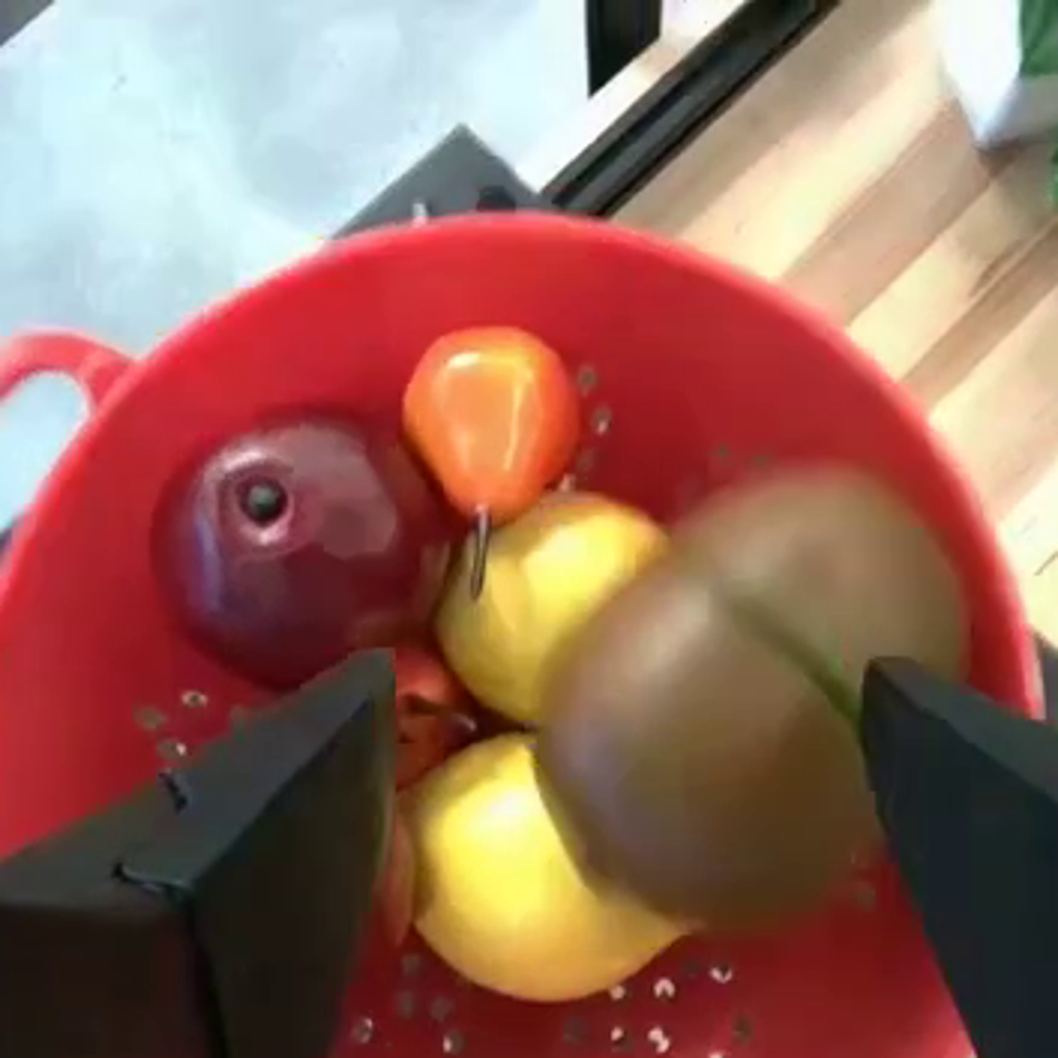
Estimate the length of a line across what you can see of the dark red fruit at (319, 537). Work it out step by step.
Physical span: about 4.5 cm
Edge pixels: (171, 602), (432, 489)
Apparent span = sqrt((432 - 171)^2 + (602 - 489)^2) = 284 px
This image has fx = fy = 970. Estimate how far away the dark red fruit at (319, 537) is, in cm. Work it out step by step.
Depth = focal length * physical span / apparent span = 970 * 4.5 / 284 = 15.4 cm
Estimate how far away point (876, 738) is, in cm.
10.2
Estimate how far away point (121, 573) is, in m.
0.16
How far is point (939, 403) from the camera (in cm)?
34.8
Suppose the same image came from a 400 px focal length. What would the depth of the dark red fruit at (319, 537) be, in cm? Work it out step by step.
Depth = focal length * physical span / apparent span = 400 * 4.5 / 284 = 6.3 cm
